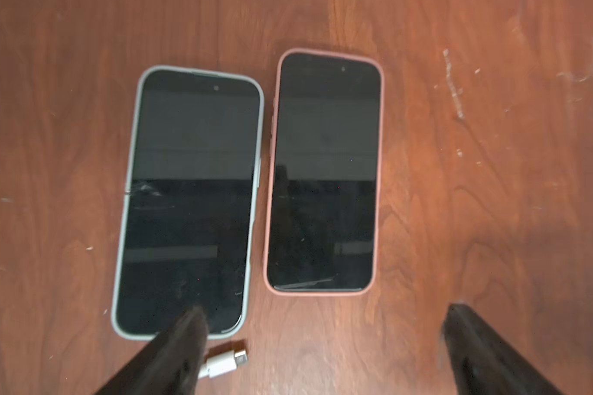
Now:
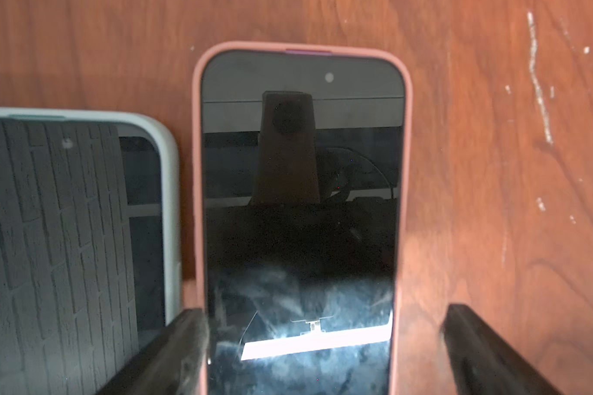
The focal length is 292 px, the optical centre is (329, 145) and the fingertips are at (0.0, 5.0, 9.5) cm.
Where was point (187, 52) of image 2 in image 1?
[271, 54]
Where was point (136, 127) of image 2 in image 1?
[249, 83]
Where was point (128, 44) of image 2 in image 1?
[243, 48]
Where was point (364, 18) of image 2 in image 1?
[360, 45]
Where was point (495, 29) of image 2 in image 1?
[427, 56]
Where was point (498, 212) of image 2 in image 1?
[435, 154]
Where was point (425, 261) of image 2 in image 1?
[394, 179]
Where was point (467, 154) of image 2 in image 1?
[415, 120]
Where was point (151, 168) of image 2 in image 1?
[254, 104]
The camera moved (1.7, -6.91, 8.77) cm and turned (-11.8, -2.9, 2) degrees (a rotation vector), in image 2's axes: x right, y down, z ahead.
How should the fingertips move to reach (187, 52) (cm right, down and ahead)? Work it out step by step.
In image 1: (271, 54)
Lens distortion: small
With the camera's turn undone = (271, 54) rotated by (11.8, 2.9, -2) degrees = (277, -14)
Disparity in x = 277 - 187 = 90 px
Pixels from centre = 277 - 329 = -52 px
Depth = (focal length · move right - pixels from centre · move ahead) / disparity = (292 · 1.7 - (-52) · 8.77) / 90 = (496.4 - (-456.04)) / 90 = 952.44 / 90 = 10.6 cm
Right of the camera ≈ -5.2 cm
Down from the camera ≈ -3.2 cm
Offset = (right, down, depth) - fingertips = (-5.2, -3.2, 10.6) - (0.0, 5.0, 9.5) = (-5.2, -8.2, 1.1) cm
If I closed now, would that point be between the fingertips? no
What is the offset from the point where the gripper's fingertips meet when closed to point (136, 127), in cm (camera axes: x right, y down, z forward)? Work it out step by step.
In image 1: (249, 83)
Lens distortion: small
With the camera's turn undone = (249, 83) rotated by (11.8, 2.9, -2) degrees = (257, 20)
Disparity in x = 257 - 136 = 121 px
Pixels from centre = 257 - 329 = -72 px
Depth = (focal length · move right - pixels from centre · move ahead) / disparity = (292 · 1.7 - (-72) · 8.77) / 121 = (496.4 - (-631.44)) / 121 = 1127.84 / 121 = 9.3 cm
Right of the camera = (x - centre x) · depth / focal length = (136 - 329) · 9.3 / 292 = -6.1 cm
Down from the camera = (y - centre y) · depth / focal length = (127 - 145) · 9.3 / 292 = -0.6 cm
Offset = (right, down, depth) - fingertips = (-6.1, -0.6, 9.3) - (0.0, 5.0, 9.5) = (-6.1, -5.6, -0.2) cm
If I closed now, would that point be between the fingertips? no
